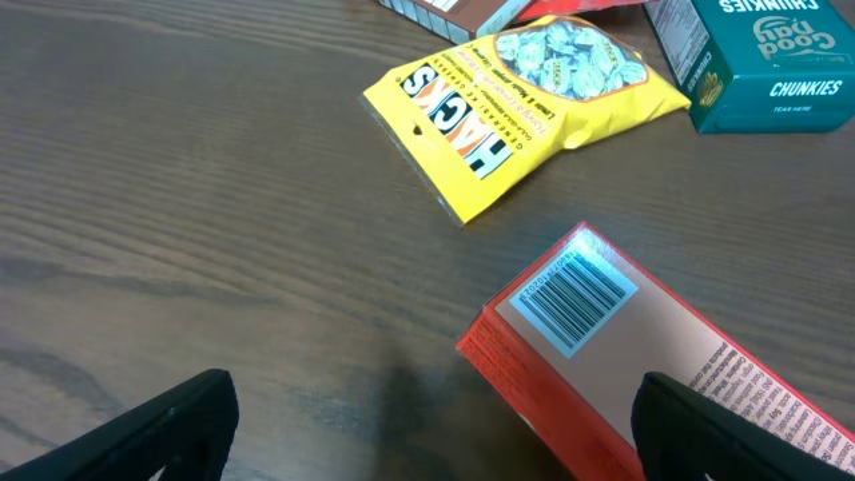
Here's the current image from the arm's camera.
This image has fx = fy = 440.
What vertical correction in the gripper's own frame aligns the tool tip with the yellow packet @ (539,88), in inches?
1.7 in up
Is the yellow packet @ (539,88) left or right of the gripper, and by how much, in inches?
2.4 in right
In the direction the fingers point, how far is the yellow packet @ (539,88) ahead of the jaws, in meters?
about 0.184 m
